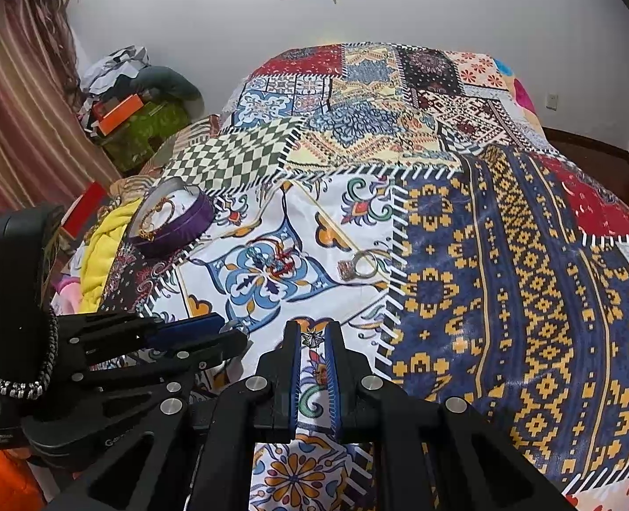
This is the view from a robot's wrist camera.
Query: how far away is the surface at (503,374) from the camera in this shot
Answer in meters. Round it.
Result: 0.09 meters from the camera.
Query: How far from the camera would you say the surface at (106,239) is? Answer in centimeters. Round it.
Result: 42 centimeters or so.
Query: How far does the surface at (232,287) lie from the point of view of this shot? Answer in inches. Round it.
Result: Approximately 8 inches.
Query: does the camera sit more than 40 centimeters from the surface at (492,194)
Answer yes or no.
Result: no
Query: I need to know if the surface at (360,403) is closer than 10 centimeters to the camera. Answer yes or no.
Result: yes
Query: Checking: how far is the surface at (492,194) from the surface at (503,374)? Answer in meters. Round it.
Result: 0.15 meters or so.
